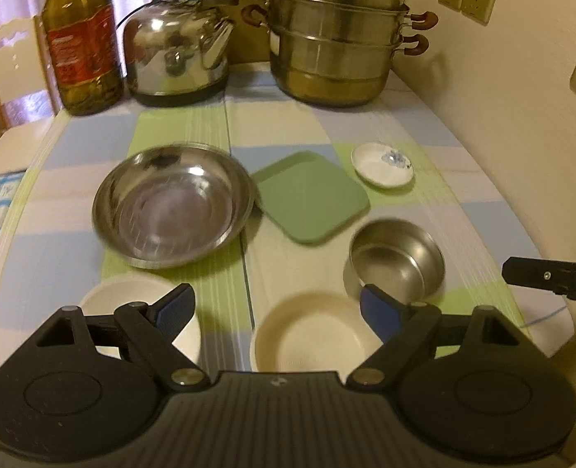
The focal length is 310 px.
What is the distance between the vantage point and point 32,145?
0.94m

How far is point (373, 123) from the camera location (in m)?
0.56

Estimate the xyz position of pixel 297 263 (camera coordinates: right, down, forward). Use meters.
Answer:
(0.011, 0.035, 0.362)

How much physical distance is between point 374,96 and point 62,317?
0.64 meters

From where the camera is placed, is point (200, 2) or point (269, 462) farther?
point (200, 2)

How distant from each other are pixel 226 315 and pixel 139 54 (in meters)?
0.50

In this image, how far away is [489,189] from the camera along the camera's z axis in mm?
474

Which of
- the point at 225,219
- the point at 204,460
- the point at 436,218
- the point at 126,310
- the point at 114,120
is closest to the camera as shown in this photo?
the point at 204,460

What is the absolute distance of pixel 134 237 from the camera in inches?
13.75

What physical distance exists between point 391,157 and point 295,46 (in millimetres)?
269

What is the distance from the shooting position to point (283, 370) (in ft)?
0.91

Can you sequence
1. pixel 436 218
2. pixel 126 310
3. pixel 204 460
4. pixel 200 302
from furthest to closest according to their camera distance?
1. pixel 436 218
2. pixel 200 302
3. pixel 126 310
4. pixel 204 460

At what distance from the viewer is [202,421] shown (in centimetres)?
4.8

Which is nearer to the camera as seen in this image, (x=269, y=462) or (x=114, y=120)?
(x=269, y=462)

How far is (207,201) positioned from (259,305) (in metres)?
0.16

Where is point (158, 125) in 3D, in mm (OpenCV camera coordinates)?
(-239, -199, 508)

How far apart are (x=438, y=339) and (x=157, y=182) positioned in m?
0.41

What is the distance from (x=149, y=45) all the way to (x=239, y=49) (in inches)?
10.38

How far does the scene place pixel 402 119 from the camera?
22.87 inches

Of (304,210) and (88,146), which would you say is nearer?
(304,210)

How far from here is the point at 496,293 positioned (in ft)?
1.14

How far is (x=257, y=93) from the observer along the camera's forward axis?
59.3cm

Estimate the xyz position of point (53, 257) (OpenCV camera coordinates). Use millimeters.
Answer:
(-310, 37, 321)
